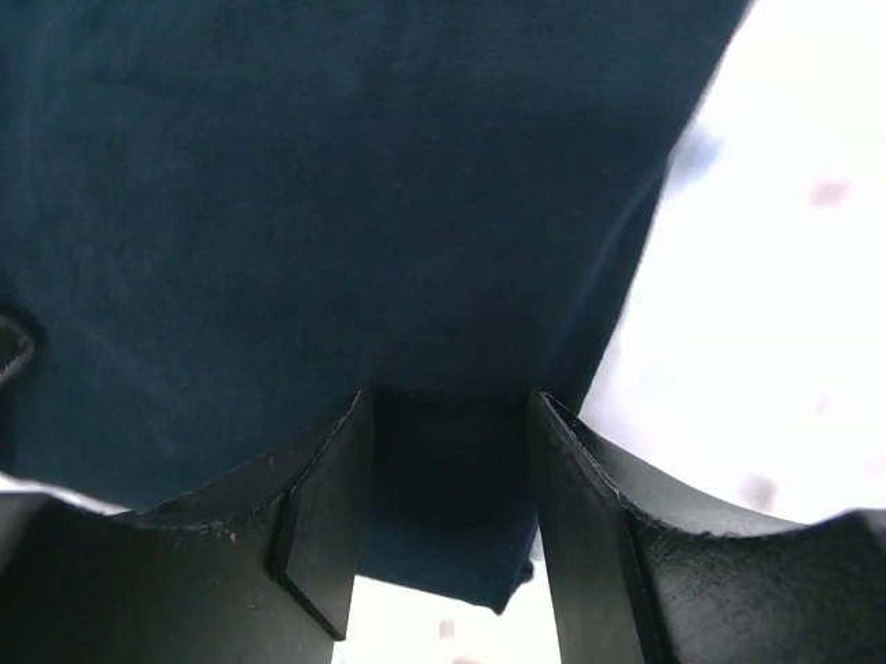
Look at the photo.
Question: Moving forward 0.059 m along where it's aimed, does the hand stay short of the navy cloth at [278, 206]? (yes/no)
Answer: no

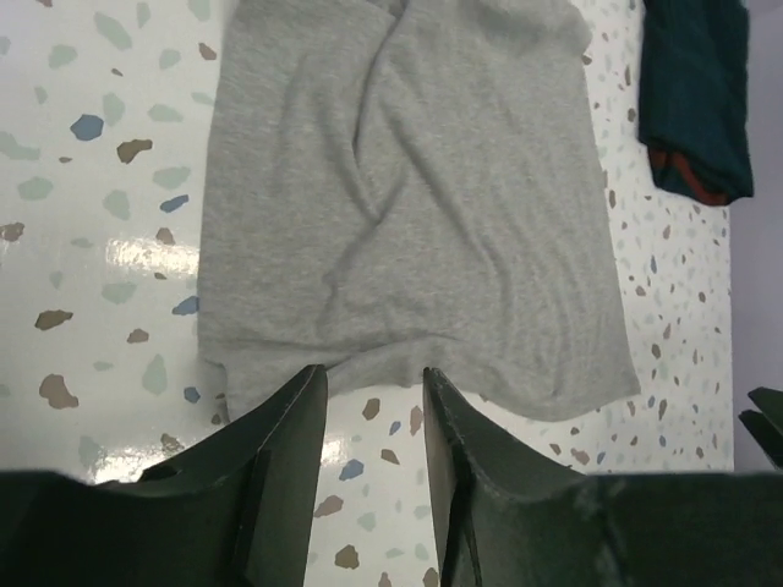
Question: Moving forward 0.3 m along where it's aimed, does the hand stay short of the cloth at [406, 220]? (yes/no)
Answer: no

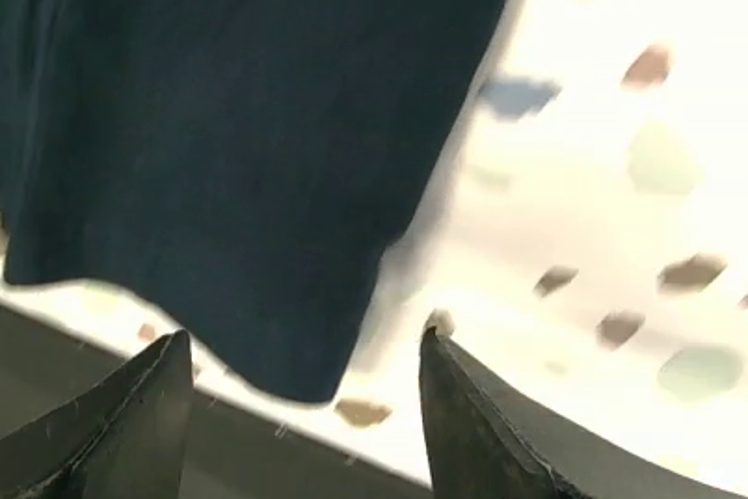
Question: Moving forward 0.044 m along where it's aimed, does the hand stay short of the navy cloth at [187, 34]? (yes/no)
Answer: yes

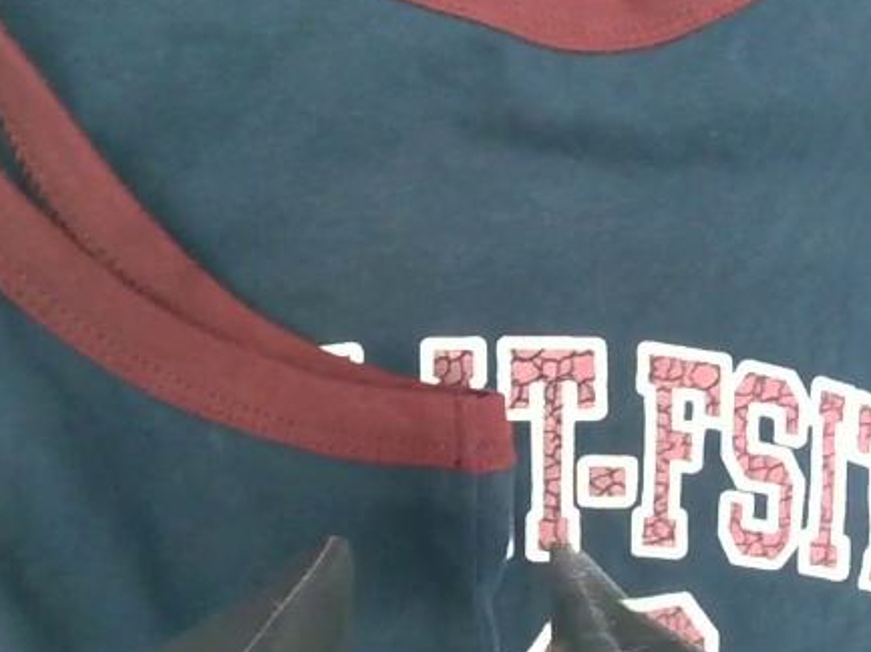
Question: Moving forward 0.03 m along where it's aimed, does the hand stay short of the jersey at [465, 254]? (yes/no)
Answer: yes

